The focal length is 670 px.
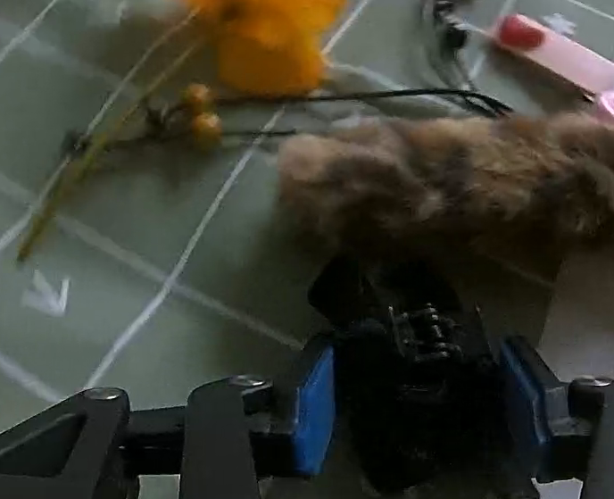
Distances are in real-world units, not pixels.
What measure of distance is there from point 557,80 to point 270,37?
0.11 meters

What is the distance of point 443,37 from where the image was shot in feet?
0.77

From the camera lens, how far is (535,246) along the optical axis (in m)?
0.19

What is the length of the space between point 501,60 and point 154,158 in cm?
12.9

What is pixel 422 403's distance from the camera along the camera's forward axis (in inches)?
4.96

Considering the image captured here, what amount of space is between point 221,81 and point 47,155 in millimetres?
62

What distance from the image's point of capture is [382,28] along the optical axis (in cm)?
23.6

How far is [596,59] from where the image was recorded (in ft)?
0.75

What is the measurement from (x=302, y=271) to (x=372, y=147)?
39mm

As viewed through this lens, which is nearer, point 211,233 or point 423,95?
point 211,233

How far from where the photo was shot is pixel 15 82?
0.21 m

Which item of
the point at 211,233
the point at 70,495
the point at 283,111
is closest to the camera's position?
the point at 70,495

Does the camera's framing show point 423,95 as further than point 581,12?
No

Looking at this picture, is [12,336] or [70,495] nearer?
[70,495]

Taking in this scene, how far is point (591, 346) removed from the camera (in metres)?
0.17

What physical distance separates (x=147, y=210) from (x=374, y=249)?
0.223 feet

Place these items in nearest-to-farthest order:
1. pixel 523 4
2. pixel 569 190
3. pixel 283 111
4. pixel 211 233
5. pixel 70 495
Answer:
pixel 70 495 < pixel 569 190 < pixel 211 233 < pixel 283 111 < pixel 523 4

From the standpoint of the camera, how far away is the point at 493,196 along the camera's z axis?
0.534ft

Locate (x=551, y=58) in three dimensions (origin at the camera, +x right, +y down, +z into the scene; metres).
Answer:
(0.089, -0.070, 0.227)

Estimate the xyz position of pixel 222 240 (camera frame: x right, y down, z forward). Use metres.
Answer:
(-0.024, -0.002, 0.187)

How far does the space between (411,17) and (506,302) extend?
0.394 feet

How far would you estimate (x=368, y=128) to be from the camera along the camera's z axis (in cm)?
17.8

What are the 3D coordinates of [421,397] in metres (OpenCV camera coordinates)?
(0.021, 0.029, 0.126)
